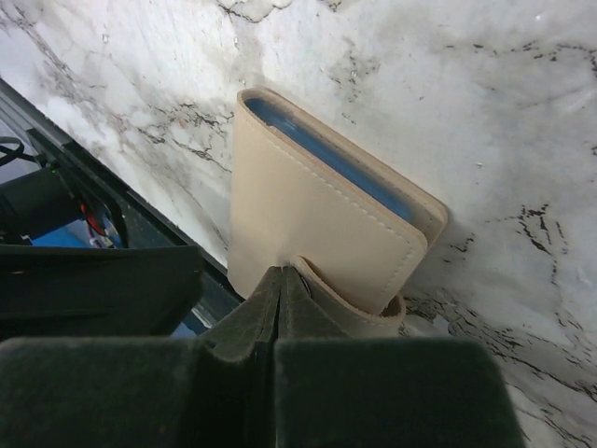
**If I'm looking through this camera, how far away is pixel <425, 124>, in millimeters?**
92 mm

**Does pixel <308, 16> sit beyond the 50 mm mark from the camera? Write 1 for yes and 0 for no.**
1

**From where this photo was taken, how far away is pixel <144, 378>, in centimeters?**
3.1 cm

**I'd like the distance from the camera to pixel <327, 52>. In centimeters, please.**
10.1 cm

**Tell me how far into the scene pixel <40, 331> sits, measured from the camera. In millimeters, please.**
121 mm

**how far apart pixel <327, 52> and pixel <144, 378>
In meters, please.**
0.095 m

